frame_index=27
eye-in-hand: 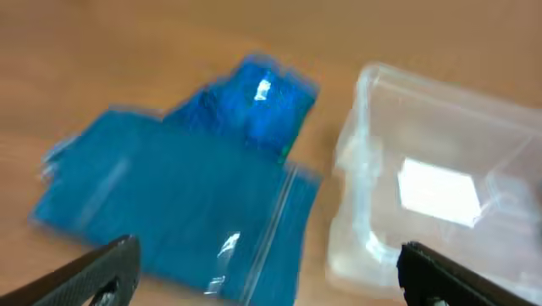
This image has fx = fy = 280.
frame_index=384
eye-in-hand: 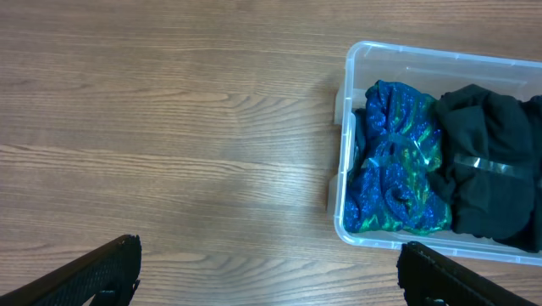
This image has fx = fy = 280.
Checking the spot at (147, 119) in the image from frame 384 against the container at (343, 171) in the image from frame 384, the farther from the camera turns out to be the spot at (147, 119) in the image from frame 384.
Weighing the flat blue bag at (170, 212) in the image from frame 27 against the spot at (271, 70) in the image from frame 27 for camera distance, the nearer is the flat blue bag at (170, 212) in the image from frame 27.
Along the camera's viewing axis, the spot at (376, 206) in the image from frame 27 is 0.41 metres out.
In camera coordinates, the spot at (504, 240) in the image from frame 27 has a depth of 0.42 metres.
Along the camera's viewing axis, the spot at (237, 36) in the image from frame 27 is 0.61 metres out.
